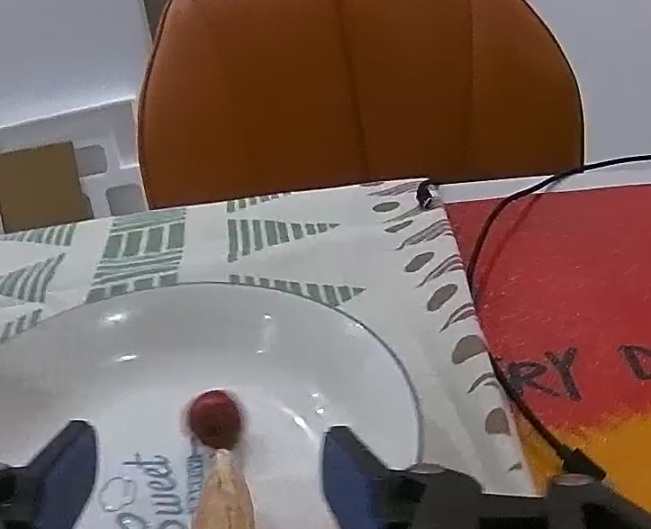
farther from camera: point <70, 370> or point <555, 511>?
point <70, 370>

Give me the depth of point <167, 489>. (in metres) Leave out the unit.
0.250

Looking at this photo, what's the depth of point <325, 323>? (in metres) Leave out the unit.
0.288

